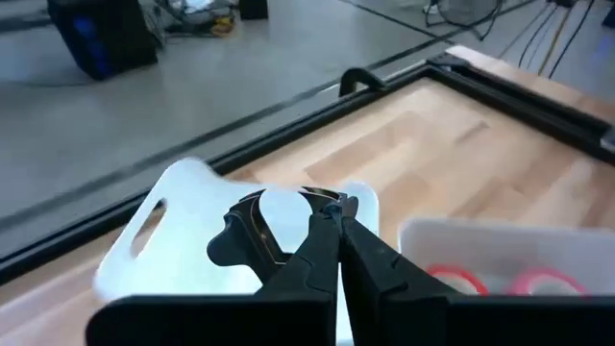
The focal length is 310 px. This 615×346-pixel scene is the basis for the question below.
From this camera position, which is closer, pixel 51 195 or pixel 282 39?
pixel 51 195

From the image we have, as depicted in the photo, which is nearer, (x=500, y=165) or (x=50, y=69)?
(x=500, y=165)

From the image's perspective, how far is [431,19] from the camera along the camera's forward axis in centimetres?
326.1

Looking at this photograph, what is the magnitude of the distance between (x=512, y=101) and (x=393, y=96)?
0.197 metres

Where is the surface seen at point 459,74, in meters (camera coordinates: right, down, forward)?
(0.283, -0.192, 0.584)

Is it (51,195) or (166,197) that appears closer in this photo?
(166,197)

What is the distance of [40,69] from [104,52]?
0.591 m

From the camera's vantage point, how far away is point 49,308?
0.285 meters

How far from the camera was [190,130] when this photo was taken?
186.0cm

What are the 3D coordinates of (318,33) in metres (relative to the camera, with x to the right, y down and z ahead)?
(0.081, -1.400, 3.035)

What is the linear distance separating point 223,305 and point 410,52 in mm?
3125

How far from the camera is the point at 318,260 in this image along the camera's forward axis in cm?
7.3

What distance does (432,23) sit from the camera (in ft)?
10.431

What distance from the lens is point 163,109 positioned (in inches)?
79.06

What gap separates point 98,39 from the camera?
2119 mm

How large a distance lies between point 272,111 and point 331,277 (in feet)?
6.655

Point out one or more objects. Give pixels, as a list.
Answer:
- small black stapler remover [252, 229]

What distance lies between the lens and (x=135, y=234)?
26.1cm
